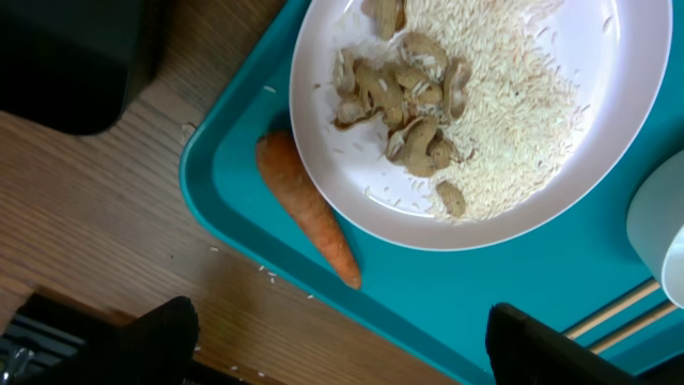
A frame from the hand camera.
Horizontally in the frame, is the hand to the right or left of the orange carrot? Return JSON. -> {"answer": "right"}
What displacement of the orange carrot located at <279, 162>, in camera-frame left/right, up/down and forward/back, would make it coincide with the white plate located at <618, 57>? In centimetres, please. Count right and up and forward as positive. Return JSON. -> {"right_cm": 17.7, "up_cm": 5.5, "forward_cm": -0.2}
